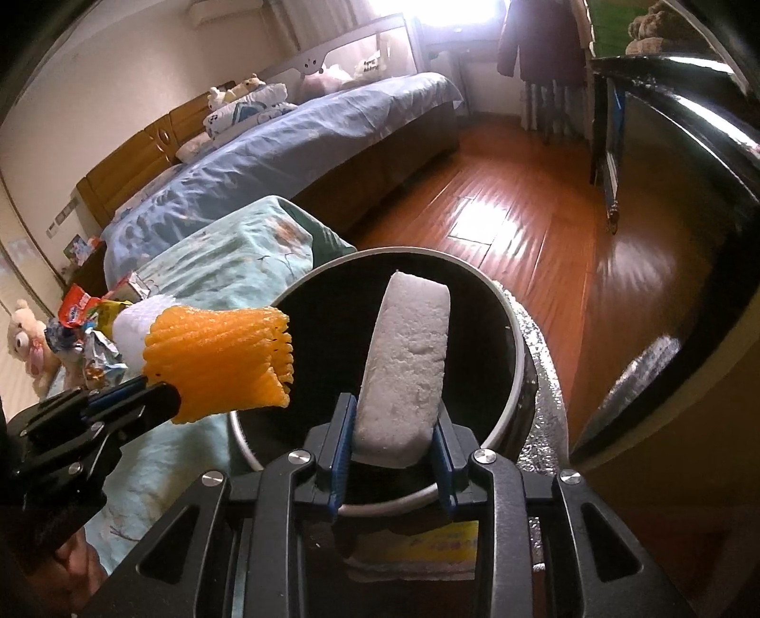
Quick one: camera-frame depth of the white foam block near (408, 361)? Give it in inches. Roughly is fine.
4 in
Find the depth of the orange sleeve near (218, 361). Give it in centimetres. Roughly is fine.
12 cm
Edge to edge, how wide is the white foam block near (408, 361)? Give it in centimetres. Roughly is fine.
3 cm
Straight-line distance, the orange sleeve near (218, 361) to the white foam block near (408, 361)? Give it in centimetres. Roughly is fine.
9 cm
